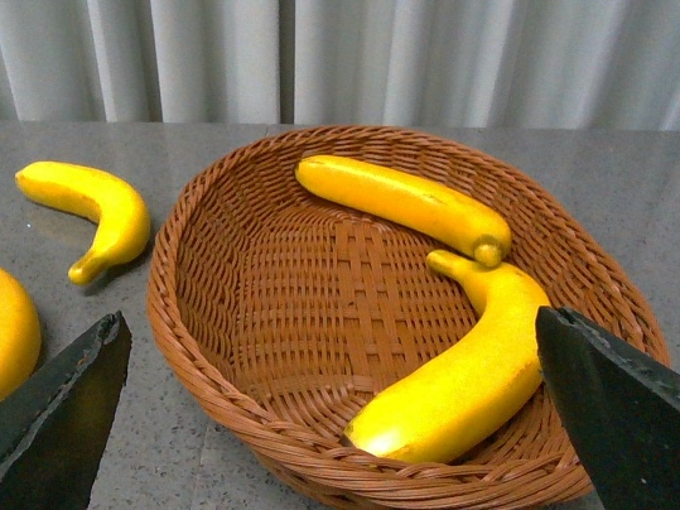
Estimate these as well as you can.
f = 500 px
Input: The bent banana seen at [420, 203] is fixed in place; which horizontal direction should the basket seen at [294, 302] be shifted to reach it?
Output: Right
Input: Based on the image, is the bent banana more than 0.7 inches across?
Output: Yes
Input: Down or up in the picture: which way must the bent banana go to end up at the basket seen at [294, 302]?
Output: Down
